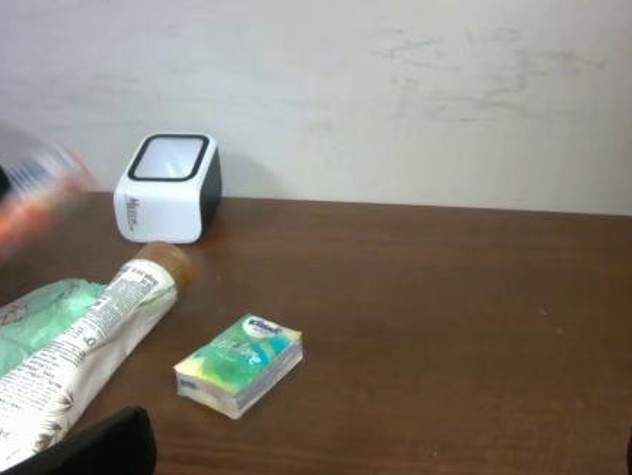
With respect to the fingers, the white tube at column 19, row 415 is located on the left.
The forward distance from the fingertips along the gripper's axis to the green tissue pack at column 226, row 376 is seven inches.
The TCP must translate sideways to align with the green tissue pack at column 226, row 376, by four inches to the left.
